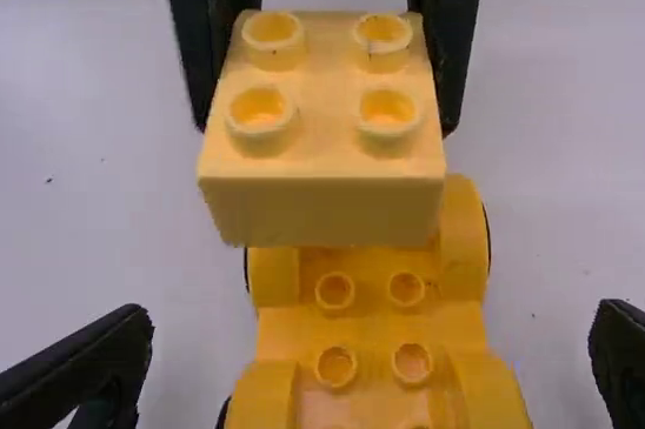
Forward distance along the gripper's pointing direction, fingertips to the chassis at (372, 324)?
6 millimeters.
